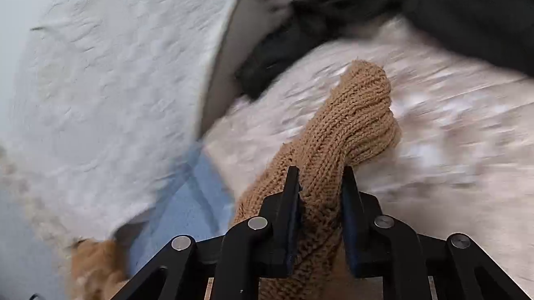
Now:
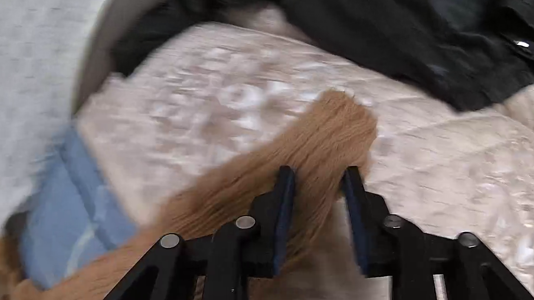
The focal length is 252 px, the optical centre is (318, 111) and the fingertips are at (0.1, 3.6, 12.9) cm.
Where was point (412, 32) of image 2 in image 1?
out of view
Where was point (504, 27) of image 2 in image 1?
out of view
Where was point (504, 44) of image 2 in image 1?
out of view
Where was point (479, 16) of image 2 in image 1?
out of view
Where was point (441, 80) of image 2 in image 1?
out of view
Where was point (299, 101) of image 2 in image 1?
[440, 111]
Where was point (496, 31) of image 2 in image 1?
out of view
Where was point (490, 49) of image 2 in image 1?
out of view
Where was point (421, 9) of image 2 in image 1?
out of view
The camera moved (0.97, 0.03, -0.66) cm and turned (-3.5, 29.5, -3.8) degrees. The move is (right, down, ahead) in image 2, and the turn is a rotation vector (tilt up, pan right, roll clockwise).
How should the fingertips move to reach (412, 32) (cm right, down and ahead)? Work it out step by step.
Same point in image 1: out of view, so can't triangulate
Depth by eye ≈ 20.3 cm
Right of the camera ≈ 8.3 cm
Down from the camera ≈ -7.0 cm
From the fingertips = (right, down, depth) − fingertips = (8.3, -7.0, 20.3) − (0.1, 3.6, 12.9) = (8.2, -10.6, 7.4) cm
Is that point where the fingertips would close? no
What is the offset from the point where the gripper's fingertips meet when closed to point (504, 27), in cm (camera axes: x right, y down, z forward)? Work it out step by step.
Same point in image 1: out of view, so can't triangulate
Depth by eye ≈ 19.6 cm
Right of the camera ≈ 19.3 cm
Down from the camera ≈ -8.7 cm
From the fingertips = (right, down, depth) − fingertips = (19.3, -8.7, 19.6) − (0.1, 3.6, 12.9) = (19.2, -12.3, 6.7) cm
Is that point where the fingertips would close? no
